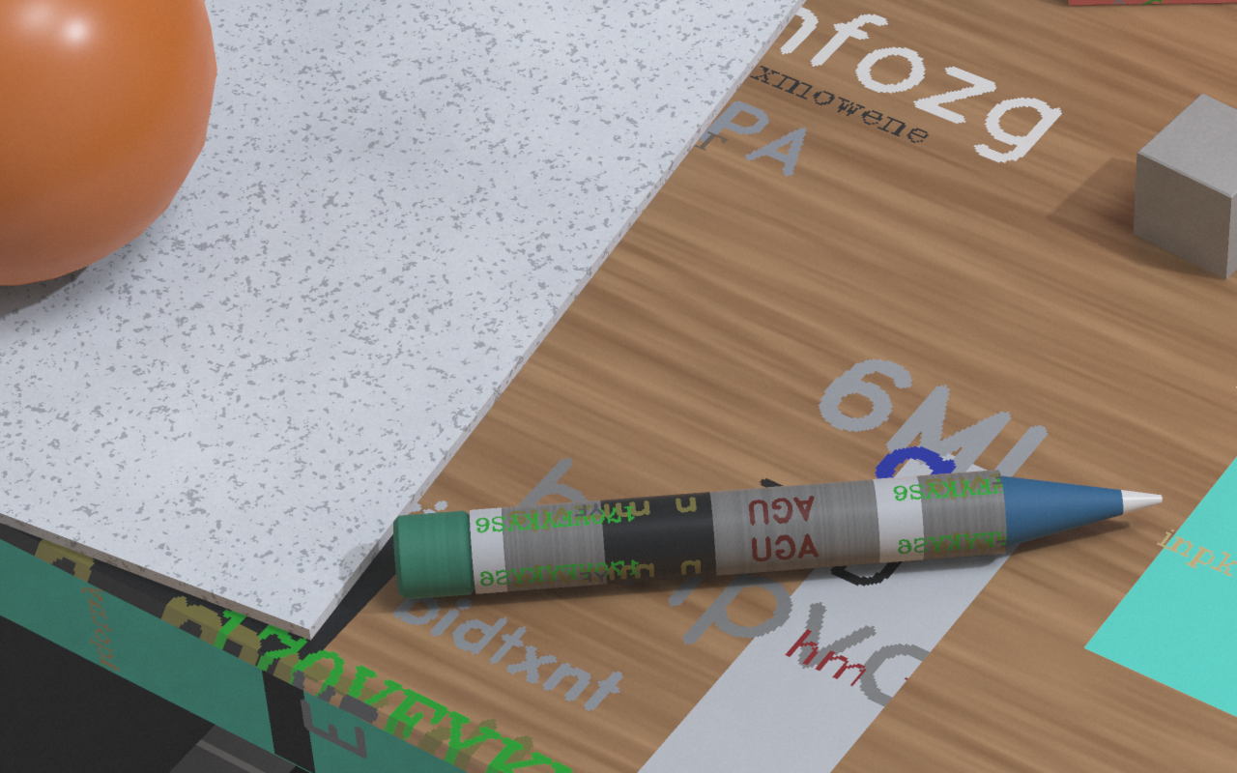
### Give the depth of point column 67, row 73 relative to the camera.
0.807 m

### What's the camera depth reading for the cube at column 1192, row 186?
0.837 m

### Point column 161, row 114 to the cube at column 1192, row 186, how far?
0.194 m

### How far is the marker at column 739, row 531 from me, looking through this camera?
0.787 m

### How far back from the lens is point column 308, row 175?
0.877 m

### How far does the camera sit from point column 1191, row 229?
0.844 m

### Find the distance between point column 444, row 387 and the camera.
0.831 m

